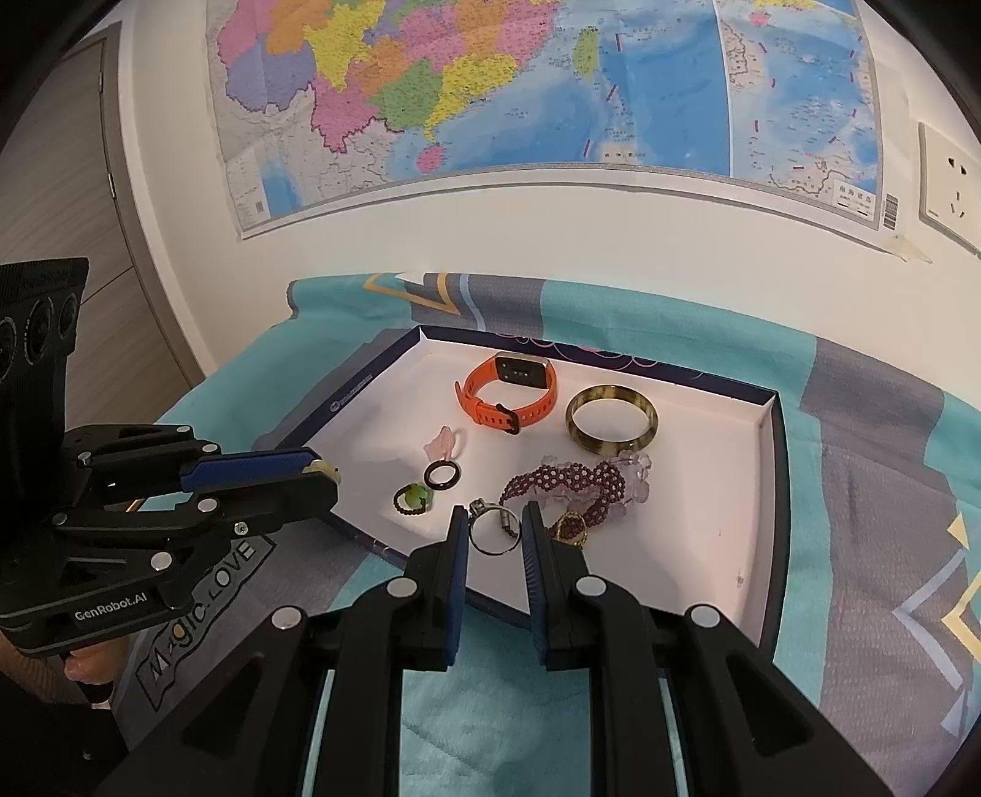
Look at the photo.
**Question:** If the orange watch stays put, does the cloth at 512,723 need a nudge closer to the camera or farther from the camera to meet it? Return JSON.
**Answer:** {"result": "farther"}

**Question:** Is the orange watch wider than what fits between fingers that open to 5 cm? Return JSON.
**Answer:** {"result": true}

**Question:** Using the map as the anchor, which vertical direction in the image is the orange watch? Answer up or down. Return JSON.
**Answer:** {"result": "down"}

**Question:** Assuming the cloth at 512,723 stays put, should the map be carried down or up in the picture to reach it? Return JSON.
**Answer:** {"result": "down"}

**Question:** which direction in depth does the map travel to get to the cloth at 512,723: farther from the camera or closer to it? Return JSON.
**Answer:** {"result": "closer"}

